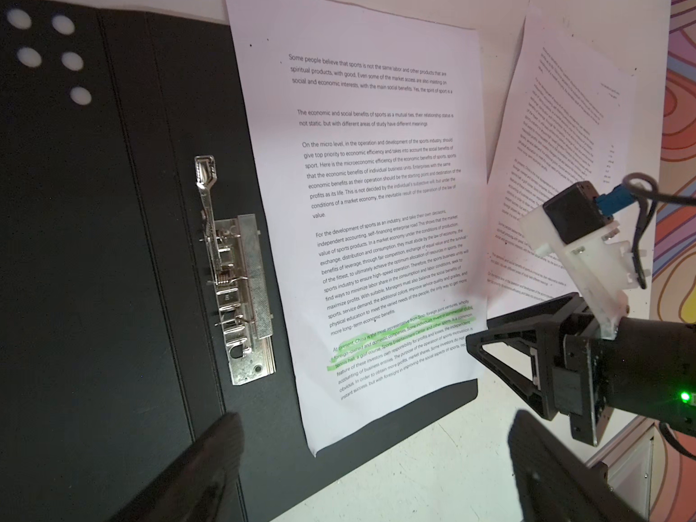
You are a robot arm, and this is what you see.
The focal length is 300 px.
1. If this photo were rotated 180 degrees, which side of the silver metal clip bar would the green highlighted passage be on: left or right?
Left
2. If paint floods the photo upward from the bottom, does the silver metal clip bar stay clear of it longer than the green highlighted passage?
Yes
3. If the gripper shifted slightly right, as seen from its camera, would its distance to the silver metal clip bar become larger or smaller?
Larger
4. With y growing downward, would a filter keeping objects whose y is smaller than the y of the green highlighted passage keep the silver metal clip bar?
Yes
